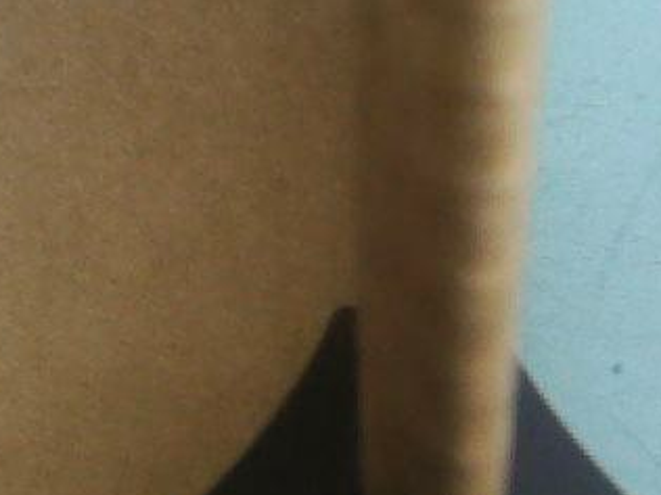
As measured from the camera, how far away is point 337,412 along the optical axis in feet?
0.31

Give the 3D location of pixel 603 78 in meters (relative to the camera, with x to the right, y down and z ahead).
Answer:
(0.106, -0.065, 0.391)

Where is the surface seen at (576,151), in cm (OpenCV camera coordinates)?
(9.3, -3.6, 38.6)

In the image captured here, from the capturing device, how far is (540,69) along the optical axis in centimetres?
37.8

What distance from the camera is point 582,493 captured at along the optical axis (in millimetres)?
83

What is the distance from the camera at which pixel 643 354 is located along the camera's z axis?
1.215ft

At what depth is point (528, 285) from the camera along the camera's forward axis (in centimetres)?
37.9

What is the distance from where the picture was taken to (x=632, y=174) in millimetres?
382

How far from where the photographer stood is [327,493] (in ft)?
0.27

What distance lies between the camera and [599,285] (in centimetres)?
37.6

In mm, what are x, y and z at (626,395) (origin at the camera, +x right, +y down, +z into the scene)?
(104, 52, 368)

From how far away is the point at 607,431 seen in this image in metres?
0.37
